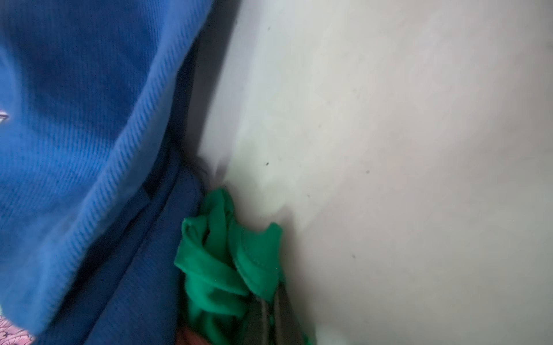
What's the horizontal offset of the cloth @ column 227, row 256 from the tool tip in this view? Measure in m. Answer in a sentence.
Laterally, the cloth @ column 227, row 256 lies away from the gripper tips by 0.021 m to the left.
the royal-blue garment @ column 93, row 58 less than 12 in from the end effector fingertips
Yes
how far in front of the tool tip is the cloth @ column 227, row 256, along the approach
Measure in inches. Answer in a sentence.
The fingertips would draw level with the cloth @ column 227, row 256 after a forward move of 0.5 in.
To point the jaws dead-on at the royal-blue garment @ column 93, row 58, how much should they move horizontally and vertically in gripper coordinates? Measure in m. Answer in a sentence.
The alignment correction needed for the royal-blue garment @ column 93, row 58 in the tool frame is 0.074 m to the left and 0.094 m up.
